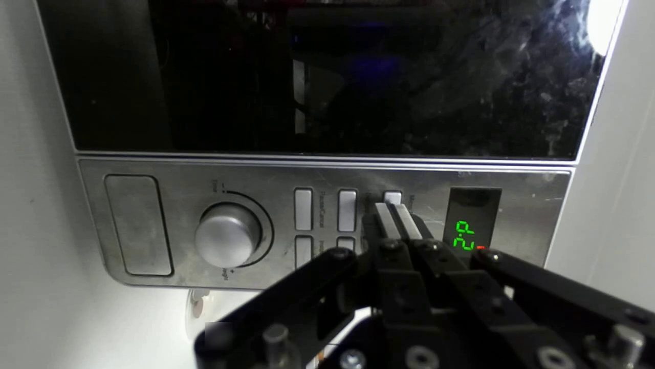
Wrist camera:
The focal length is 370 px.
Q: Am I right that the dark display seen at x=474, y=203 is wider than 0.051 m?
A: No.
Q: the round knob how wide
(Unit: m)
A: 0.030
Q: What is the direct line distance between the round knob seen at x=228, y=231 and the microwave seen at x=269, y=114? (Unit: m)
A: 0.061
